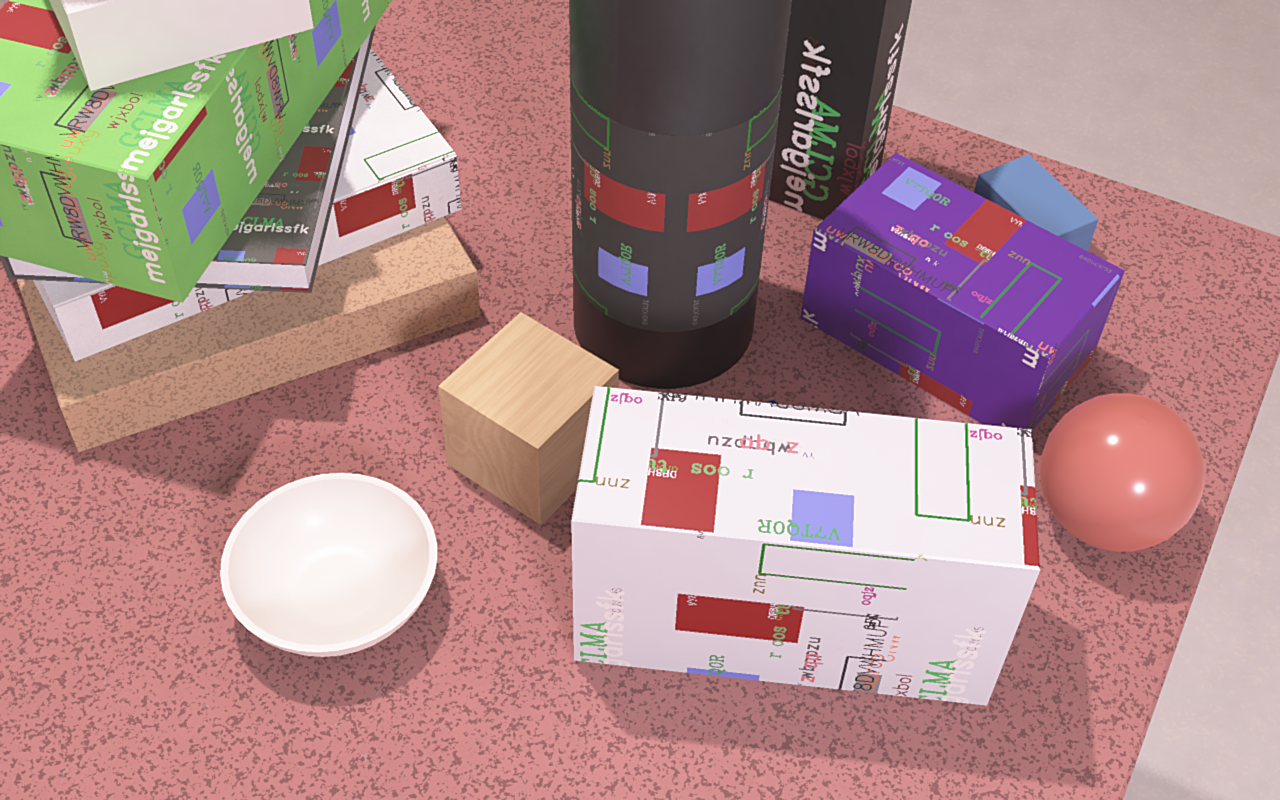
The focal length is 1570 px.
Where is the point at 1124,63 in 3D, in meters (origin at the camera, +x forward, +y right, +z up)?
(2.101, 0.647, 0.449)

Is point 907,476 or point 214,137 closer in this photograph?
point 907,476

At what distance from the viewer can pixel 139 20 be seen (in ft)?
2.015

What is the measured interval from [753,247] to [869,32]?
116 millimetres

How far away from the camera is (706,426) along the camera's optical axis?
59.6 cm

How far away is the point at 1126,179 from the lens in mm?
1954

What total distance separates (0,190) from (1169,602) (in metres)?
0.512

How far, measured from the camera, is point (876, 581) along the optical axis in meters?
0.576

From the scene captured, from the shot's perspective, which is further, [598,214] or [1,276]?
[1,276]

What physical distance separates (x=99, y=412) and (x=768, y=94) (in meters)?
0.323

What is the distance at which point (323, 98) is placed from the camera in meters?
0.732

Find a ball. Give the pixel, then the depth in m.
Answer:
[1122,472], 0.638 m

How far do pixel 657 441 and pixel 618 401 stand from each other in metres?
0.024

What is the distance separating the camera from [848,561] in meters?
0.568

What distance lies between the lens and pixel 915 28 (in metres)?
2.139

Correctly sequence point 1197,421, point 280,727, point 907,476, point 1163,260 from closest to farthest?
point 907,476, point 280,727, point 1197,421, point 1163,260

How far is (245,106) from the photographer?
0.659m

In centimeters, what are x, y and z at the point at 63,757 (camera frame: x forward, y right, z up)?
(61.2, -22.4, -13.9)
